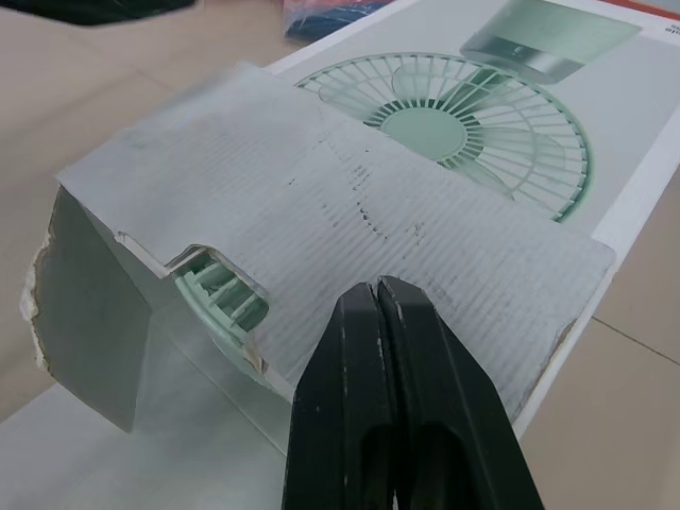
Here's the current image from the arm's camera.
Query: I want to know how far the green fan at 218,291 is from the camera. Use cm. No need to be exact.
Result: 11cm.
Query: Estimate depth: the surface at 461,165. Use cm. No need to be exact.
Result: 14cm.
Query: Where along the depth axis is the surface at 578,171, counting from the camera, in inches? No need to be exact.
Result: 5in.
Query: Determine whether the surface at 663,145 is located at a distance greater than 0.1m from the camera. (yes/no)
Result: Yes.
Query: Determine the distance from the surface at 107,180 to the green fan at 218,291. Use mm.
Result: 57mm.
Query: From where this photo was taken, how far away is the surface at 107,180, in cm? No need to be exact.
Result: 13cm.
